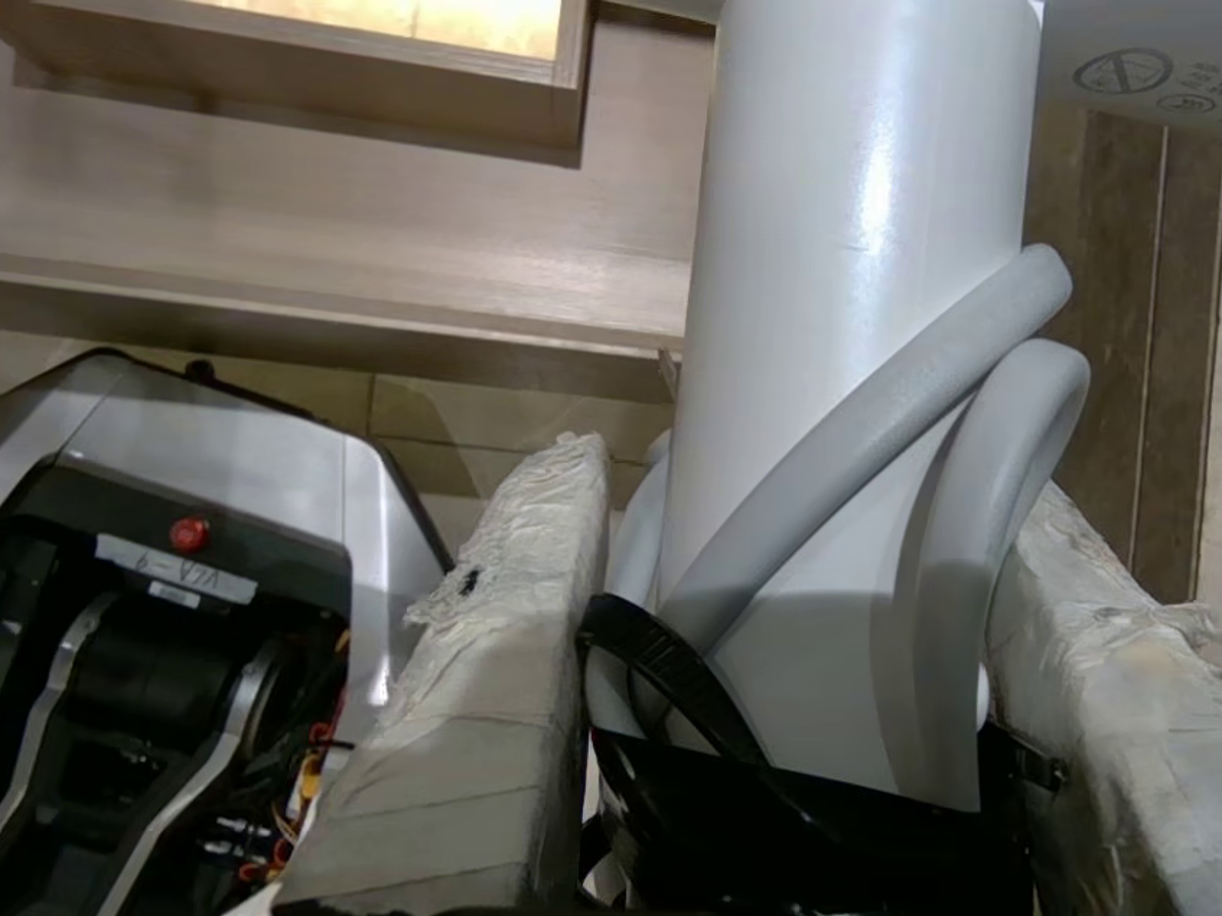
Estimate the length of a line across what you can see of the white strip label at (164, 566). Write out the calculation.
Actual size ≈ 12.6 cm
Opposite edges: (97, 546), (254, 594)
Size in the image = √((254 − 97)² + (594 − 546)²) = 164 px
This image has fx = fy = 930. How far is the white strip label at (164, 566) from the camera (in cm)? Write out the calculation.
Depth = focal length × actual size ÷ size in the image = 930 × 12.6 ÷ 164 = 71.5 cm
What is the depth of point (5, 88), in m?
0.717
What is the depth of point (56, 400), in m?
0.734
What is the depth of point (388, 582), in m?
0.770
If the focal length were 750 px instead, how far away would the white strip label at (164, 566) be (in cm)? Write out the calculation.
Depth = focal length × actual size ÷ size in the image = 750 × 12.6 ÷ 164 = 57.6 cm
